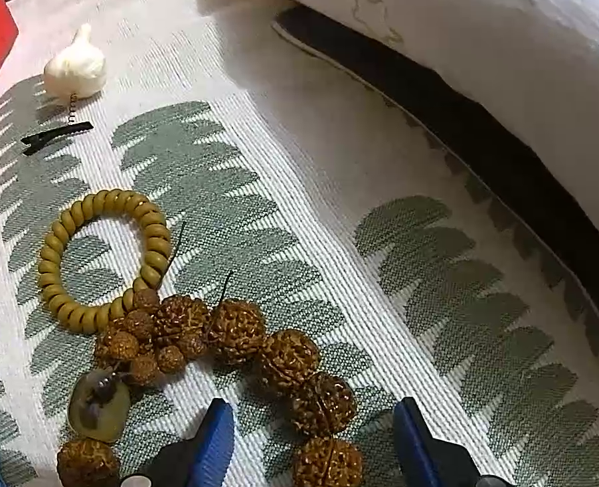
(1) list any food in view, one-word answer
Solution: Garlic
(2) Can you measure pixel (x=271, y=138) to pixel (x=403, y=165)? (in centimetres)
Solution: approx. 5.9 cm
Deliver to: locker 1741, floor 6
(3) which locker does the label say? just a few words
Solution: Locker 1741
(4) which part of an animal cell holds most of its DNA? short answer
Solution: The nucleus
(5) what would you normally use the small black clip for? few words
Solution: Holding hair in place
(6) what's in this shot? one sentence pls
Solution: A gripper is over a white and green leaf-patterned cloth with brown beads, a coiled yellowish-brown ring, a black clip and a garlic bulb on it.
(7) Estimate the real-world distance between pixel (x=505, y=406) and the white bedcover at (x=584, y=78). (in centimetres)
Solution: approx. 10.6 cm
